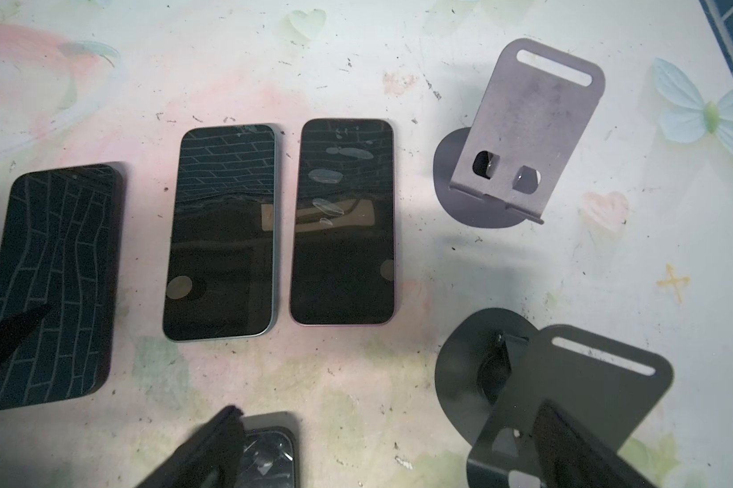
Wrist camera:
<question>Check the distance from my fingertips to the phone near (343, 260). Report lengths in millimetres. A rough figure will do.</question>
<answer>approximately 123 mm</answer>
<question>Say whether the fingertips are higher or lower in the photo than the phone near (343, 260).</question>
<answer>lower</answer>
